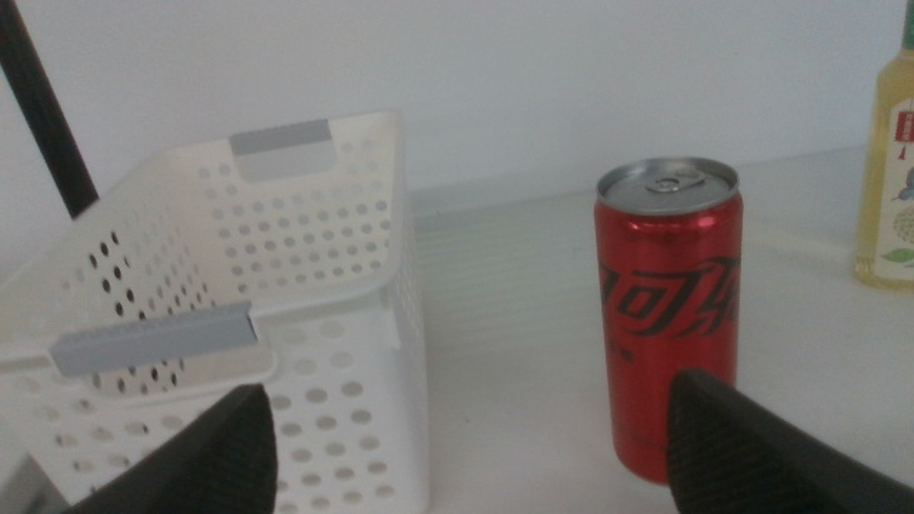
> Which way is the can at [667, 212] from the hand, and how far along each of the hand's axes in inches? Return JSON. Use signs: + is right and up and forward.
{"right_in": 3.0, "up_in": 0.0, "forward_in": 5.2}
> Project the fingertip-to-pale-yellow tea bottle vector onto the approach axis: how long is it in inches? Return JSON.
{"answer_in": 11.1}
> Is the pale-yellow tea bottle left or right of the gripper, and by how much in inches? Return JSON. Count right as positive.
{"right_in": 10.5}
